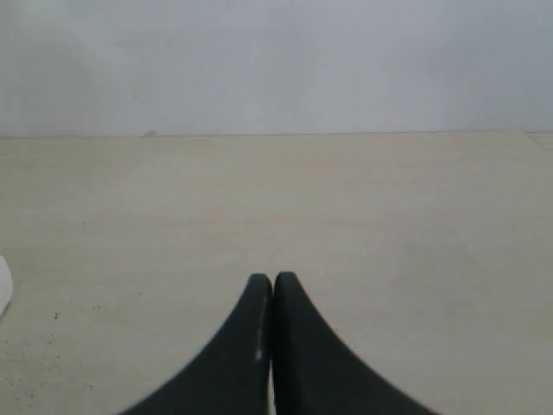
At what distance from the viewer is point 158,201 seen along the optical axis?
0.514 metres

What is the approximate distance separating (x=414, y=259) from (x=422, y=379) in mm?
129

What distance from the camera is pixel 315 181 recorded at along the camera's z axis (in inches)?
21.25

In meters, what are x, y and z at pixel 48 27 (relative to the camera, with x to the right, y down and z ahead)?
(-0.316, -0.224, 0.601)

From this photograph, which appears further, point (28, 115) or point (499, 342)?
point (28, 115)

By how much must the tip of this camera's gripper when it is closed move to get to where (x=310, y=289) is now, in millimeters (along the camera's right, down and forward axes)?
(32, 58, 256)

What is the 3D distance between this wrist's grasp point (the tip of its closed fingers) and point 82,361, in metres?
0.265

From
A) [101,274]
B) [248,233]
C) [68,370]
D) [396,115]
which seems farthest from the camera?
[396,115]

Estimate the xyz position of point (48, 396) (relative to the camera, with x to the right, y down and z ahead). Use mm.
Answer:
(-156, 144, 296)

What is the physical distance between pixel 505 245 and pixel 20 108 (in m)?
0.695

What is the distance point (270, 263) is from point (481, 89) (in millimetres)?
426

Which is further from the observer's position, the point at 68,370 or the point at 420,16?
the point at 420,16

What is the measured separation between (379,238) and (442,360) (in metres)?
0.146

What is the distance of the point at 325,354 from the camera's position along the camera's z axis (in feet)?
0.254

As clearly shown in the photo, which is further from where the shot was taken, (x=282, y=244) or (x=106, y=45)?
(x=106, y=45)

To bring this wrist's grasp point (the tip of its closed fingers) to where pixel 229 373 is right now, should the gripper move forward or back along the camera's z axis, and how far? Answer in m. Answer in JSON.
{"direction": "back", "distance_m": 0.050}

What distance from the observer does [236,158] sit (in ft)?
1.993

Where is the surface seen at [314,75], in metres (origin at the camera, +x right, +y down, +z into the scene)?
(0.058, -0.163, 0.620)

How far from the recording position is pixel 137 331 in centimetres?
34.4

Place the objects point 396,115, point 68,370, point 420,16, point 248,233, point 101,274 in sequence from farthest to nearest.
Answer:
point 396,115 → point 420,16 → point 248,233 → point 101,274 → point 68,370

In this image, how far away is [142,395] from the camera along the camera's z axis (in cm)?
29.5

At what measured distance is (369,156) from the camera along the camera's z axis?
596 millimetres

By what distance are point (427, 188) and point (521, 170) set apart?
0.134 metres

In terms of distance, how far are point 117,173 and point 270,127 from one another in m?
0.235

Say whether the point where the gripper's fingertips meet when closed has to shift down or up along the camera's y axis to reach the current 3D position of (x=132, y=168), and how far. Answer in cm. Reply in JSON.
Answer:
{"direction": "up", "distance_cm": 5.9}

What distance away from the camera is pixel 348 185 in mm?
530

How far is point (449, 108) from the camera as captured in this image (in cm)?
63.6
